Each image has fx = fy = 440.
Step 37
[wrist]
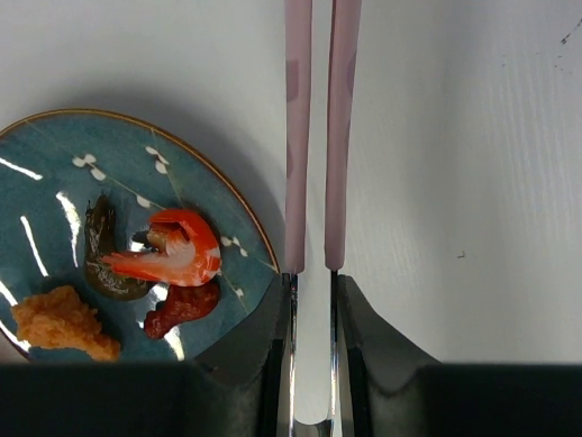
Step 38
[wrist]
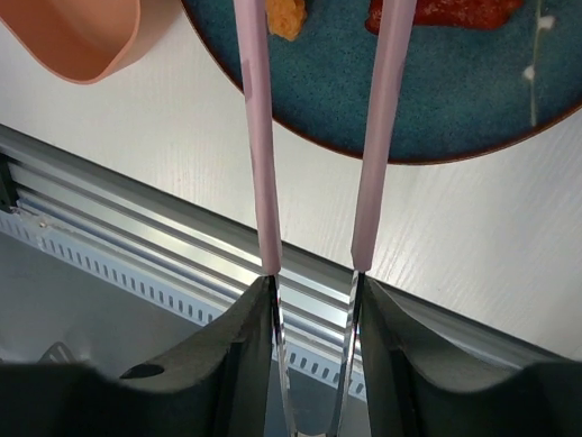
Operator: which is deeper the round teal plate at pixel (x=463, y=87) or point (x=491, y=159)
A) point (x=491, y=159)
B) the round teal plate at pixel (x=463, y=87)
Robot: A
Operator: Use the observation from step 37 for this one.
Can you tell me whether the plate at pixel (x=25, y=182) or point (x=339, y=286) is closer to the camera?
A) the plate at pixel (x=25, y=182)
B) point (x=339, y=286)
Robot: B
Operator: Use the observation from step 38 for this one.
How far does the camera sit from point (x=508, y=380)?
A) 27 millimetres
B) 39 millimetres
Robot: B
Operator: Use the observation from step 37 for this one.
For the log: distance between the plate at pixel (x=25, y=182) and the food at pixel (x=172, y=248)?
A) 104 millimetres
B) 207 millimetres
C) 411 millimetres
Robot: A
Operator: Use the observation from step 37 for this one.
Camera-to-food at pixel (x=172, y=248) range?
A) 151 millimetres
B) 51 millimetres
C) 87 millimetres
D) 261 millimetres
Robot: D
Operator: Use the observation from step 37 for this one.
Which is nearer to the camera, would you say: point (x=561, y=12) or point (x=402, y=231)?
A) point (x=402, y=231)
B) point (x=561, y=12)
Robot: B
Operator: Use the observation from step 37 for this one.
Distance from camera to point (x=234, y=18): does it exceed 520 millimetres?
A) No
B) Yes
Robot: A
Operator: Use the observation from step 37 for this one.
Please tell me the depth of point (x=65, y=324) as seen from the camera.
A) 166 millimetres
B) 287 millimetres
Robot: B
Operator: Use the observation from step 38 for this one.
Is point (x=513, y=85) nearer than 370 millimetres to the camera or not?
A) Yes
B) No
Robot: A
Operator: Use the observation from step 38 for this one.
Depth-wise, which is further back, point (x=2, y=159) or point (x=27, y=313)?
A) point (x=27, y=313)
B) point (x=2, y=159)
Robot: A
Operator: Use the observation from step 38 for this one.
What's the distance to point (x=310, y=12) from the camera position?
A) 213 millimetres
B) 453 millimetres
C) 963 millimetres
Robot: A
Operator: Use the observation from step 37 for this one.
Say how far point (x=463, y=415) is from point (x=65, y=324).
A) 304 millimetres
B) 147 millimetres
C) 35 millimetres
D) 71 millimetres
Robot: A
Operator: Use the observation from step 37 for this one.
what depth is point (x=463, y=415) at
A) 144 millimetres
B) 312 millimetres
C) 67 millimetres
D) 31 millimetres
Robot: D
